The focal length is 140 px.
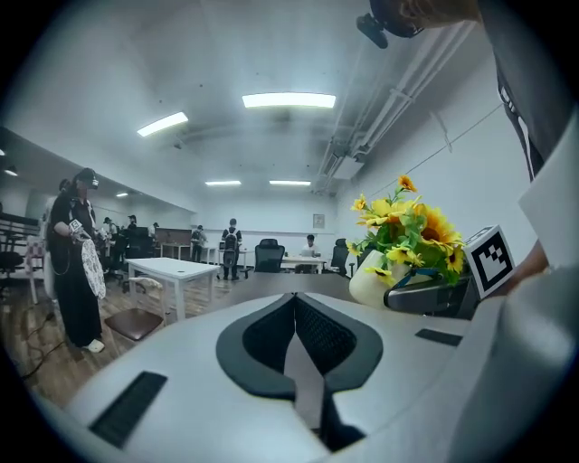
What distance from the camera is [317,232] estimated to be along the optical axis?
17.279 ft

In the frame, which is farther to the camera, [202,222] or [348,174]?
[202,222]

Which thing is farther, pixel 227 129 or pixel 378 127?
pixel 227 129

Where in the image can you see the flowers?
[402, 225]

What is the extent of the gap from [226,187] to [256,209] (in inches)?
64.85

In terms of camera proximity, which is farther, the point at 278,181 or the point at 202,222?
the point at 202,222

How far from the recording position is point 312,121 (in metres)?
2.310

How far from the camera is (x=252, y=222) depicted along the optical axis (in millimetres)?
5264

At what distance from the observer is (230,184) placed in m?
5.232

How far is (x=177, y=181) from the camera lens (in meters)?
3.794

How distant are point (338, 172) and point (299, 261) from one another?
2500mm

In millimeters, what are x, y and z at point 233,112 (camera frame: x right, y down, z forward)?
(-1108, -2329, 2093)

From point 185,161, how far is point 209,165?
30.30 inches

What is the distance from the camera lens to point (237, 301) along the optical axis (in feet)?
2.135

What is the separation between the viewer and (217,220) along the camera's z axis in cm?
521.4

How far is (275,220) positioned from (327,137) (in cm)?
340.6

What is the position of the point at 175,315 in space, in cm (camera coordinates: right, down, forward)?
(-177.2, 132.1, 152.8)

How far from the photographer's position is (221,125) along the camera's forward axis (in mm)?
2346
